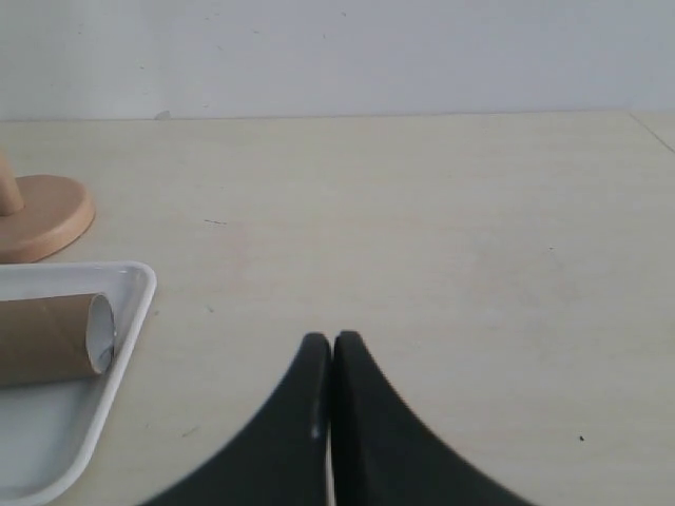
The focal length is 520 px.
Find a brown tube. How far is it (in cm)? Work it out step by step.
Position in the image: (55, 337)
Edge pixels: (52, 298), (59, 380)
Apparent size = sqrt((59 - 52)^2 + (380 - 298)^2) = 82 px
True size ≈ 5.0 cm
Distance from the camera = focal length * true size / apparent size = 520 * 5.0 / 82 = 31.7 cm
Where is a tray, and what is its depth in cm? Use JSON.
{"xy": [50, 422], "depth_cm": 31.1}
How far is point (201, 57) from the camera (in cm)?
62.7
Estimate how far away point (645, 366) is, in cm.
33.5
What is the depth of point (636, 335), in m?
0.36
